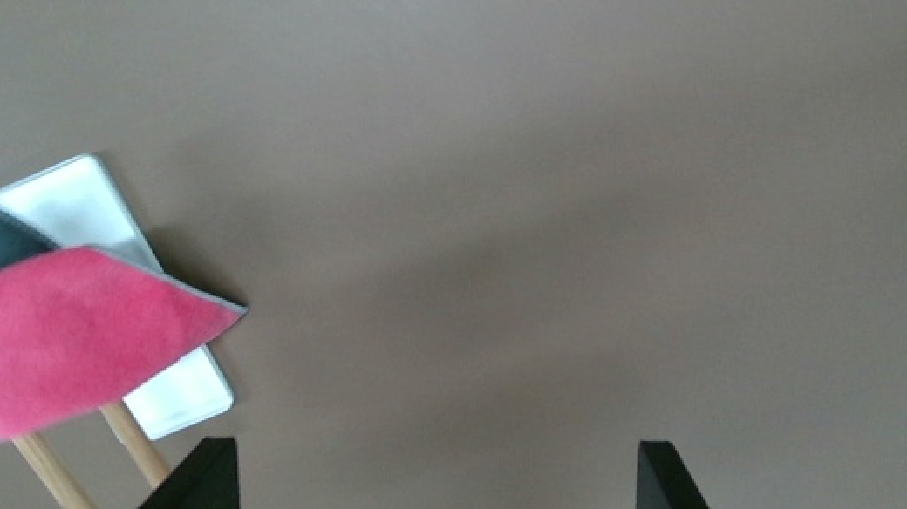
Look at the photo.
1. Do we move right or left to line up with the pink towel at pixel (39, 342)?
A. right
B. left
B.
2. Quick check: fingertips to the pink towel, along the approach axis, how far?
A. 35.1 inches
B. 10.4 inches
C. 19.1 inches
B.
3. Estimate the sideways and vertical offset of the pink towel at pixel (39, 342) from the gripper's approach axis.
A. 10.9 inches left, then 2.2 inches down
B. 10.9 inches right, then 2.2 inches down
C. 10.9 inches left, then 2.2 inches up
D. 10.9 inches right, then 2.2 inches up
A.
